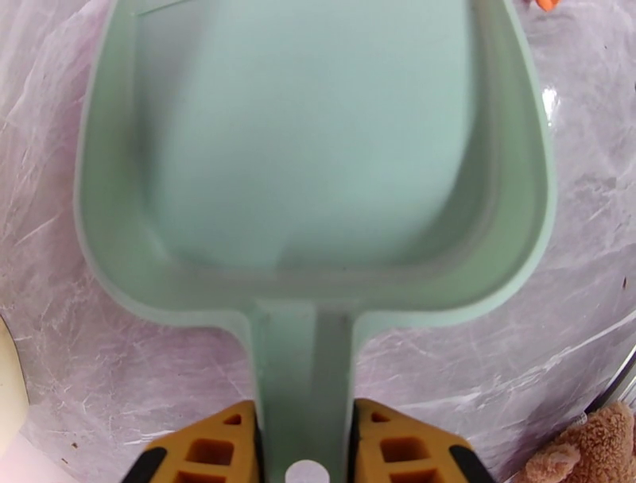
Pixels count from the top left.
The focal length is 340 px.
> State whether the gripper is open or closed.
The gripper is closed around a handle.
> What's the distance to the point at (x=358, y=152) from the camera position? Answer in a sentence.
The camera is 112 mm from the point at (x=358, y=152).
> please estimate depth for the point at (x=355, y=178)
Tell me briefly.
About 114 mm.
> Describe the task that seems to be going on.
The gripper is holding a dustpan by its handle, perhaps to sweep up or move it.
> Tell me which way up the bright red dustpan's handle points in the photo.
The dustpan is pale green, not red; its handle points down.
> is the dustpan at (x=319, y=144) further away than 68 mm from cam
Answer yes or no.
yes
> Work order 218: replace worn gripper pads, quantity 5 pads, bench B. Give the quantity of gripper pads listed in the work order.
5 pads
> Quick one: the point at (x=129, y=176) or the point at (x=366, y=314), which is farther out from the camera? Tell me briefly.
The point at (x=129, y=176), I'd say.
